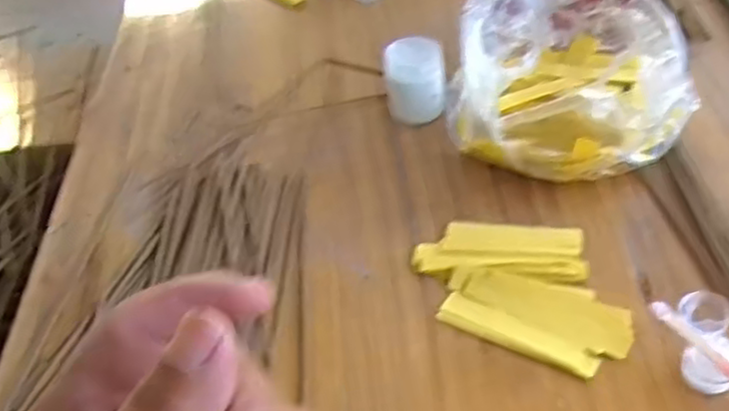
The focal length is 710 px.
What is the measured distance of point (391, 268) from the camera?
577 millimetres

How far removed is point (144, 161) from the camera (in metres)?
0.69

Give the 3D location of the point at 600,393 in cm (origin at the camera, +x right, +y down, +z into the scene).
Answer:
(16.5, 13.1, 47.0)

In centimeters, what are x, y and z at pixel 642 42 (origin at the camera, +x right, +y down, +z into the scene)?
(26.1, -15.2, 63.8)

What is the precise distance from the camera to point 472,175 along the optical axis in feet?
2.10

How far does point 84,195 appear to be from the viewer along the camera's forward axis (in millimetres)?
669

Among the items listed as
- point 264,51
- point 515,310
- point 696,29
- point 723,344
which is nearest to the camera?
point 723,344

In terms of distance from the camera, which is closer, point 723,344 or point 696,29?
point 723,344

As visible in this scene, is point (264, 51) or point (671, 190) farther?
point (264, 51)

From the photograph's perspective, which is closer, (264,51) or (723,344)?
(723,344)

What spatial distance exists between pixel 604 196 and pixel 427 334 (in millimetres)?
207

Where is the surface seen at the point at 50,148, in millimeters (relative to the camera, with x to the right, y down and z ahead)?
(-335, -60, 819)

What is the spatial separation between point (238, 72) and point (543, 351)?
473 mm

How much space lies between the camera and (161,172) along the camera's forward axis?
68.2 centimetres

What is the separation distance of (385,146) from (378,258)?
0.456ft

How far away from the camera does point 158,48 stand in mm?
854

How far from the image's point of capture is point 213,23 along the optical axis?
2.874 feet

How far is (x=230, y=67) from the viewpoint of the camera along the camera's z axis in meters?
0.81

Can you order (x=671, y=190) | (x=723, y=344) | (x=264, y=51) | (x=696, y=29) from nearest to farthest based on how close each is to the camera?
(x=723, y=344) < (x=671, y=190) < (x=696, y=29) < (x=264, y=51)

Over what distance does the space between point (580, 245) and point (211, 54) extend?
0.48 metres

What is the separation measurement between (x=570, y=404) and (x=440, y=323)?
0.376 feet

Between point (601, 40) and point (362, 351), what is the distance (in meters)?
0.42

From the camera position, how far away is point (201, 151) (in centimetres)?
70.0
